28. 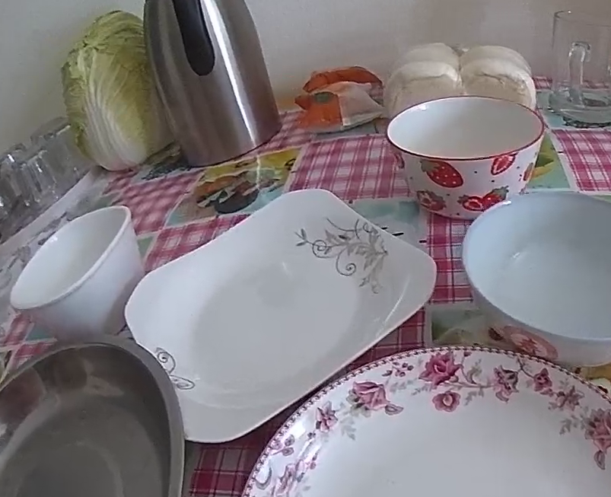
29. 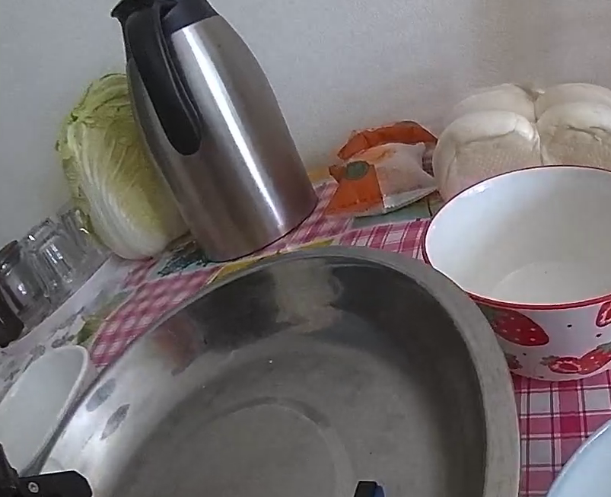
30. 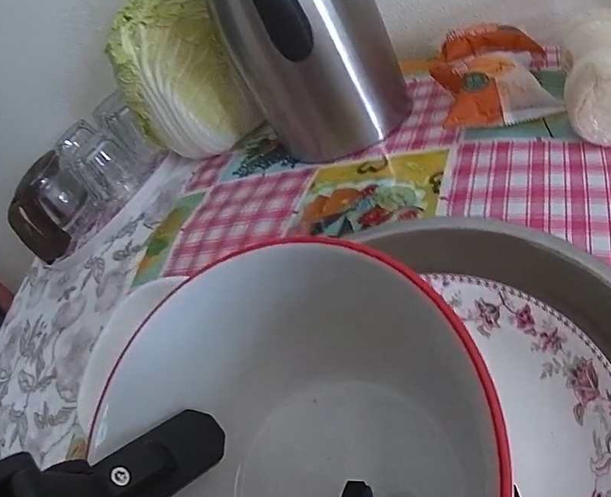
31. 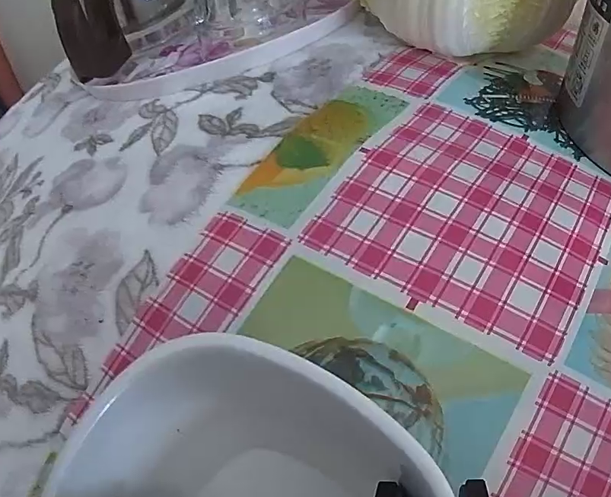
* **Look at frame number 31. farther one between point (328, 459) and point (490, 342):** point (490, 342)
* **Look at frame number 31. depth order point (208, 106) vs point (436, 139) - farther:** point (208, 106)
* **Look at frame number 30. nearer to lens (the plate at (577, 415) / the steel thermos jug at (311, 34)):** the plate
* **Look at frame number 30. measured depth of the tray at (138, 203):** 534 millimeters
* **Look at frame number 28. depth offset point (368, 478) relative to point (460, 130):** -179 millimeters
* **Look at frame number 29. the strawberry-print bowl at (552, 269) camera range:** 224 millimeters
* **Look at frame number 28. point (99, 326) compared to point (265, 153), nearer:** point (99, 326)
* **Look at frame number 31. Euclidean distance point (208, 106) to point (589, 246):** 240 millimeters
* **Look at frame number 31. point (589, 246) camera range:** 187 millimeters
